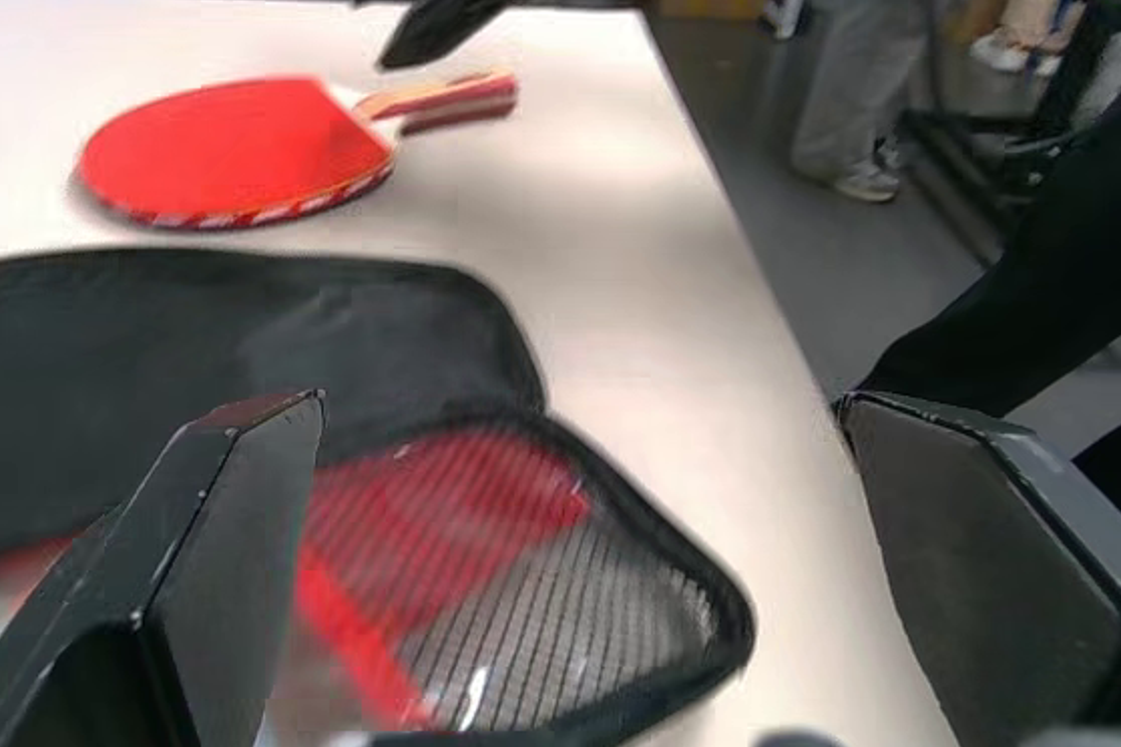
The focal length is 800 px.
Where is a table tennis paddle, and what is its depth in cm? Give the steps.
Pixel: (266, 149)
Opposite edges: (81, 181), (513, 109)
Span in the image = sqrt((513 - 81)^2 + (181 - 109)^2) = 438 px
Physical span ≈ 24.5 cm
Depth = focal length * physical span / span in the image = 800 * 24.5 / 438 = 44.7 cm
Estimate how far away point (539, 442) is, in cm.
26.4
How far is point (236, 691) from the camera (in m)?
0.071
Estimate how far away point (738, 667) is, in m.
0.201
